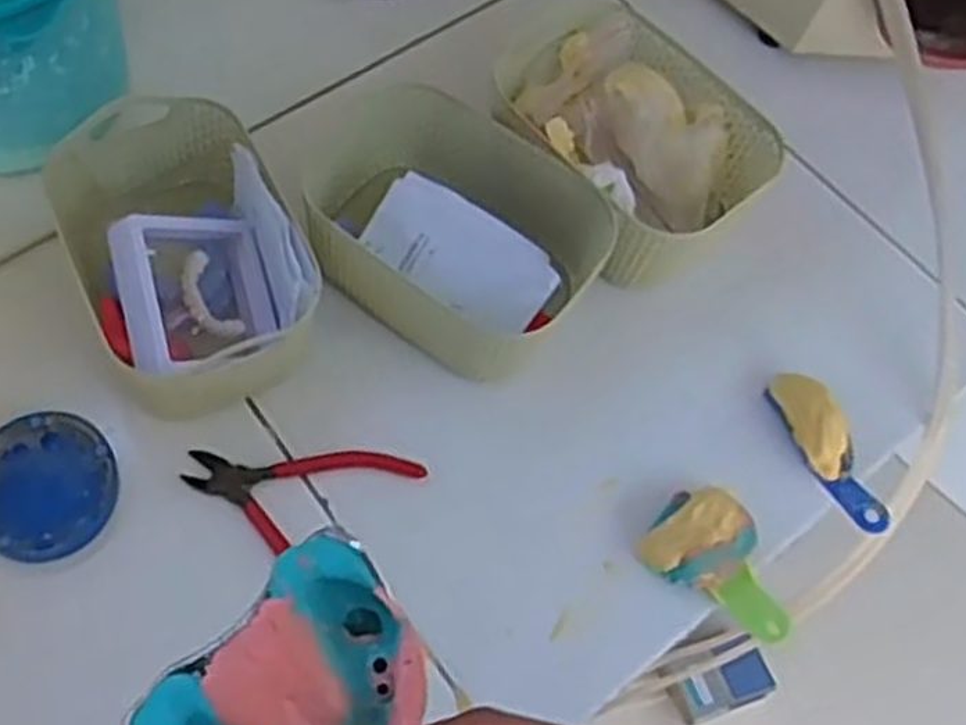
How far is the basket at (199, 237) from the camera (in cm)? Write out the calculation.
Endpoints: (126, 97), (246, 398)
Physical size ~ 18.5 cm
Size in pixels = sqrt((246 - 126)**2 + (398 - 97)**2) = 324 px
Focal length ~ 1070 px
Distance from the camera = focal length * physical size / size in pixels = 1070 * 18.5 / 324 = 61.1 cm
